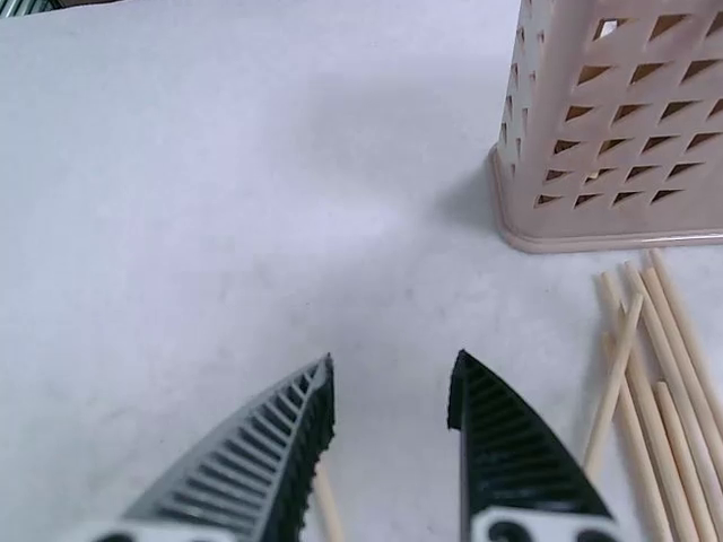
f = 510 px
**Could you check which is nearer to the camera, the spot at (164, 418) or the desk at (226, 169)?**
The spot at (164, 418)

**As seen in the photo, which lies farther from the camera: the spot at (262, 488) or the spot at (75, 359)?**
The spot at (75, 359)

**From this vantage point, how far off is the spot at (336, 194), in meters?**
0.301 m

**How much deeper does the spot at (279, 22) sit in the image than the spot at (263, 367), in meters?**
0.146 m

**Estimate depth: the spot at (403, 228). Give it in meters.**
0.284 m

